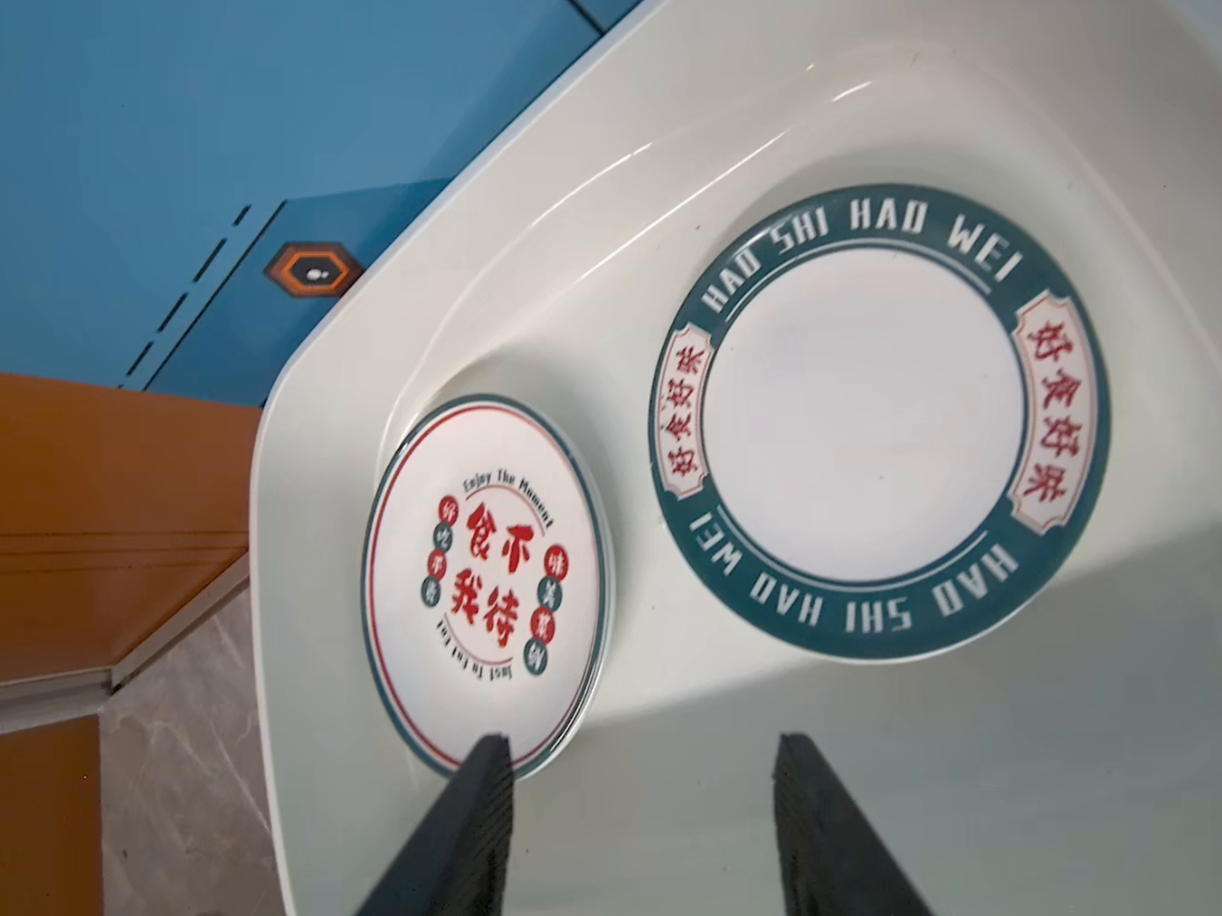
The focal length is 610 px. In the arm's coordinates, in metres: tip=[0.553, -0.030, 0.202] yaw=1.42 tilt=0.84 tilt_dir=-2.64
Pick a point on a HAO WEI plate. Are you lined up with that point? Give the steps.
HAO WEI plate: pixel (881, 396)
Where the gripper would land, going straight down: (882, 626)
Error right in the image ≈ 0.003 m
Error up in the image ≈ 0.084 m
Image right, in the arm's axes = (cos(yaw), sin(yaw)) = (cos(1.42), sin(1.42)) = (0.150, 0.989)
Image up, in the arm's axes = (-sin(yaw), cos(yaw)) = (-0.989, 0.150)
Move = error right · image right + error up · image up = 0.003 · (0.150, 0.989) + 0.084 · (-0.989, 0.150) = (-0.083, 0.016) m
New position = tip + move = (0.553, -0.030) + (-0.083, 0.016) = (0.470, -0.014) m
Distance to move = √((-0.083)² + 0.016²) = 0.085 m
Lined up (within 0.02 m)? 0.085 ≥ 0.02, so no
